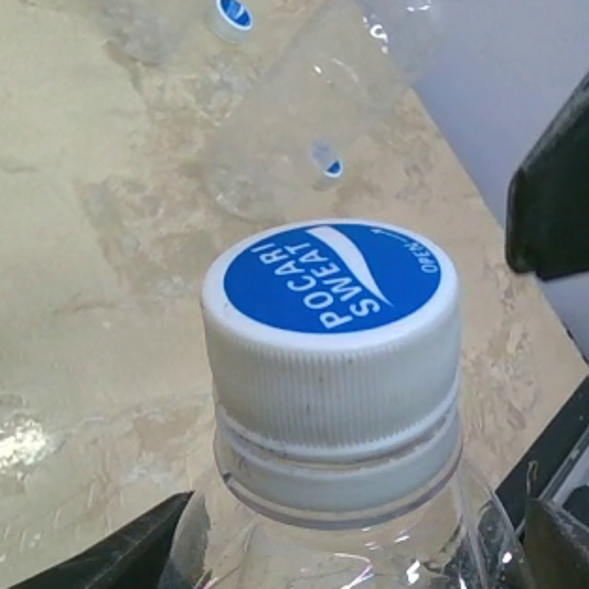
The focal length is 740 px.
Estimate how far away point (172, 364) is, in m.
0.388
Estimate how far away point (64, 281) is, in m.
0.363
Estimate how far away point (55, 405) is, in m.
0.336
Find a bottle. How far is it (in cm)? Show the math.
Pixel: (369, 40)
Endpoints: (300, 30), (391, 106)
Size in the image = √((391 - 300)² + (106 - 30)²) = 119 px
True size ≈ 6.4 cm
Distance from the camera = focal length · true size / size in the image = 740 · 6.4 / 119 = 39.8 cm
